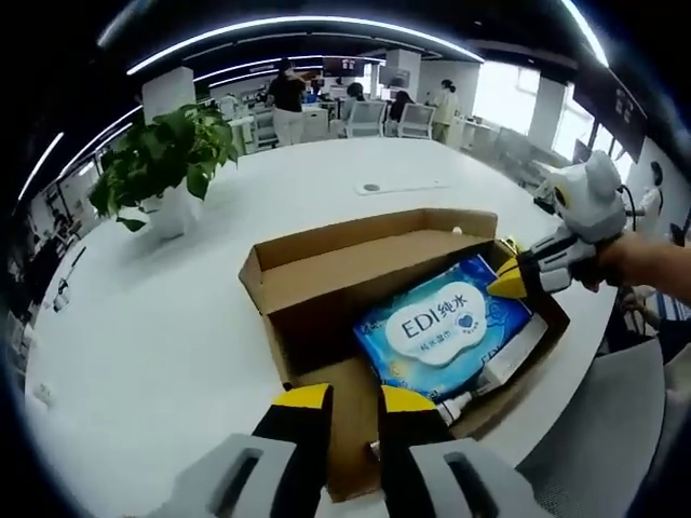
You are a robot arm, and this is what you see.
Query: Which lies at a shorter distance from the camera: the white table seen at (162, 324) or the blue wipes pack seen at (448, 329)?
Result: The blue wipes pack.
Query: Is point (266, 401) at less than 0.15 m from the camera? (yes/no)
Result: No.
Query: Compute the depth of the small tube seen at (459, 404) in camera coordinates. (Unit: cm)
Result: ~18.1 cm.
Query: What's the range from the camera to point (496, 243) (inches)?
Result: ~10.2 in.
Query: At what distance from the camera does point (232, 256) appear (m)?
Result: ~0.354 m.
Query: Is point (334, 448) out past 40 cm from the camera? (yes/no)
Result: No.
